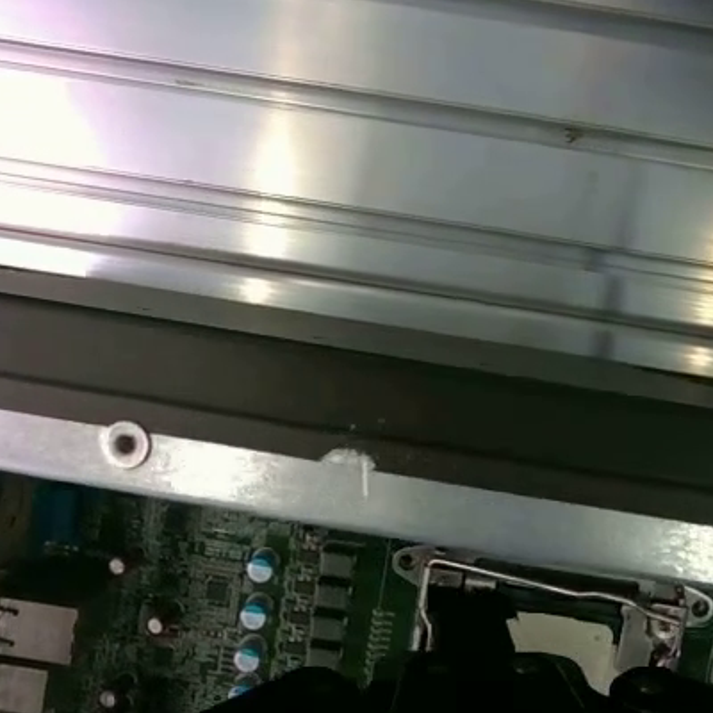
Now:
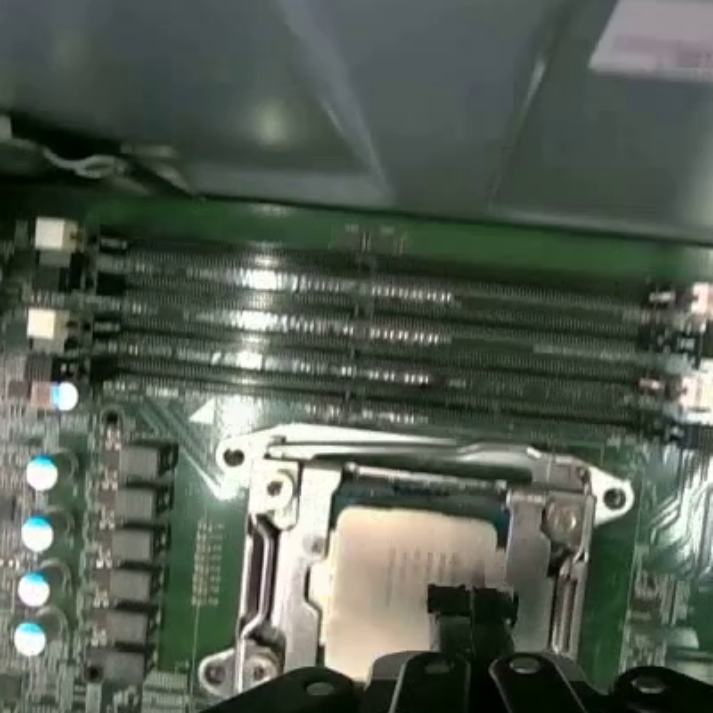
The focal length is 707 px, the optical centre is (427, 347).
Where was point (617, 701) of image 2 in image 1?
on the gripper
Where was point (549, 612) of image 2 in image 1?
hidden
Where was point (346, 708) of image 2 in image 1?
on the gripper
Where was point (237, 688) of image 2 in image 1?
out of view
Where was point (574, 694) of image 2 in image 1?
on the gripper
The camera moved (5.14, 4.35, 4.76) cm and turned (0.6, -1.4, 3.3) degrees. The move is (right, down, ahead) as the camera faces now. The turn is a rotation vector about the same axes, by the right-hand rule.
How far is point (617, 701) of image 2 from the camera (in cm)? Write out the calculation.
Match in image 1: it moves with the camera, so can't triangulate
Depth by eye ≈ 10.8 cm
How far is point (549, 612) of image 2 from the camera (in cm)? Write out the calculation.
Match in image 1: hidden, so can't triangulate
Depth by eye ≈ 17.1 cm
